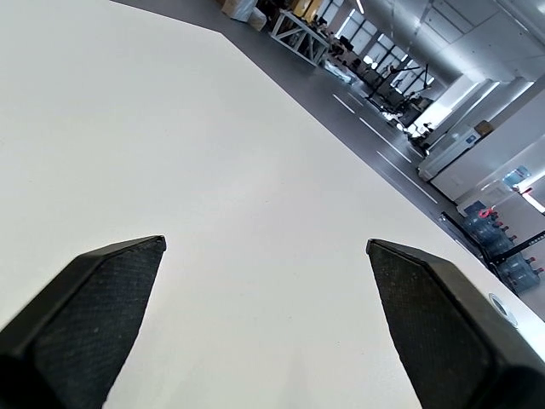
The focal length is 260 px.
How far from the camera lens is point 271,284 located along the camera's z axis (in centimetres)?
17.6

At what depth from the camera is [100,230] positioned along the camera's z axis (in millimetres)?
136

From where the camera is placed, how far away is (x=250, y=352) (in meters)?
0.14

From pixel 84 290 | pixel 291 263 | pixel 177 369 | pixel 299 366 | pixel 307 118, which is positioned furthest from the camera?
pixel 307 118

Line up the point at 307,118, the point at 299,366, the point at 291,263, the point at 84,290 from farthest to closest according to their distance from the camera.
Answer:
1. the point at 307,118
2. the point at 291,263
3. the point at 299,366
4. the point at 84,290

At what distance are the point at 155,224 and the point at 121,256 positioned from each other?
88mm

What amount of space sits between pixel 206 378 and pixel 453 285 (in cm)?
10.6

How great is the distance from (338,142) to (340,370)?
417 millimetres

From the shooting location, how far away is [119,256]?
0.236ft

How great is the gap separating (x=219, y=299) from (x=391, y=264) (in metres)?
0.10

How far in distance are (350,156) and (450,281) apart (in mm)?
447

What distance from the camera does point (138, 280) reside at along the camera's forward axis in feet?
0.27

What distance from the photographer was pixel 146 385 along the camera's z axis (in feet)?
0.33

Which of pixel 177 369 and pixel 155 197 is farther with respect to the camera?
pixel 155 197

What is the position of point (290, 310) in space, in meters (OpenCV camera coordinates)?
(0.012, 0.058, 0.171)

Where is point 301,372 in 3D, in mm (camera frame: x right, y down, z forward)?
(16, 84, 146)

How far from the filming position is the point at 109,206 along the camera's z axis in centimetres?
14.8

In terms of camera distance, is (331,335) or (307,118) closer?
(331,335)

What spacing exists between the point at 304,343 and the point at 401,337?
0.10 m

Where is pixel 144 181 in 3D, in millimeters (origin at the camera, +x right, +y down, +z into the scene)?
(-85, -28, 172)

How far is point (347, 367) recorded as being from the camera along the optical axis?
16.6cm

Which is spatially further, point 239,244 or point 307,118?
point 307,118

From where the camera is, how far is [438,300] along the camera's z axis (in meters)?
0.06
